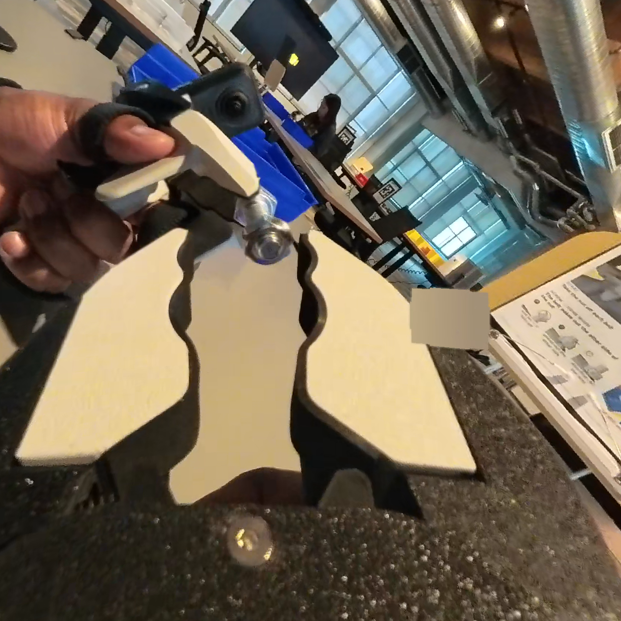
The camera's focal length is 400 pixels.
Q1. For this image, determine the depth of pixel (241, 259). In meters, please.
A1. around 0.518 m

Q2. Along the camera's depth axis, how much farther is pixel (330, 137) than pixel (358, 278) in meters?
A2. around 3.703 m

Q3. Depth of pixel (56, 339) from the viewer in meters?
A3. around 0.075 m

Q4. How do pixel (603, 38) and pixel (166, 426) compare, which is closer to the camera?
A4. pixel (166, 426)

Q5. Find the distance between pixel (121, 100) and the camera. In meters, please.
A5. around 0.182 m

Q6. For the log: distance between pixel (603, 38) and pixel (56, 339) in meters?
A6. around 4.406 m

